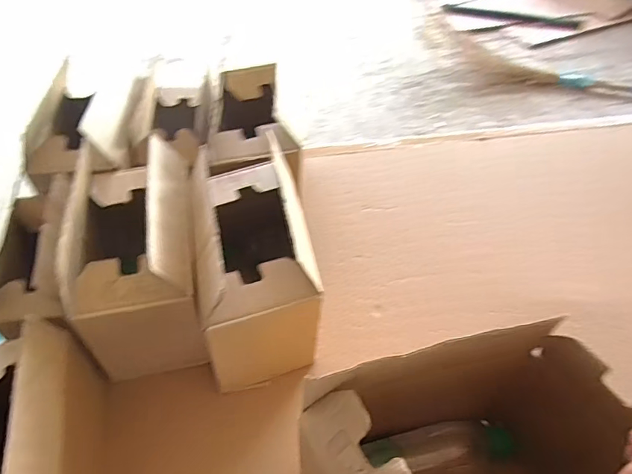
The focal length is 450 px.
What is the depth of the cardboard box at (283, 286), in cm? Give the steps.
Edges: (203, 147), (256, 387)
Actual span ≈ 30.8 cm
Span in pixels = √((256 - 203)² + (387 - 147)²) = 246 px
Distance from the camera = focal length · actual span / span in pixels = 450 · 30.8 / 246 = 56.3 cm
